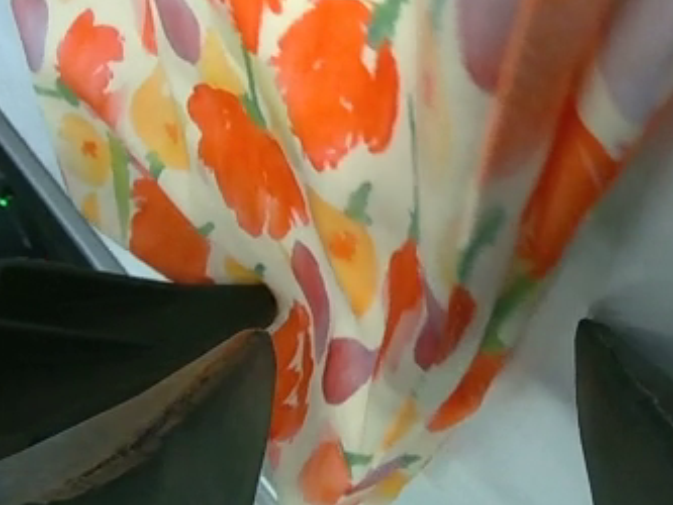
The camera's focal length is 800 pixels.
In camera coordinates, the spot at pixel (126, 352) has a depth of 0.239 m.
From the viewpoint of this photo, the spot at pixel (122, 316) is 0.248 m away.
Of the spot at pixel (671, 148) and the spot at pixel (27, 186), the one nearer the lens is the spot at pixel (671, 148).
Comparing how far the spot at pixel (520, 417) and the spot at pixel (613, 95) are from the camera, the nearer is the spot at pixel (613, 95).
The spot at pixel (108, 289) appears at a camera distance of 0.253 m.
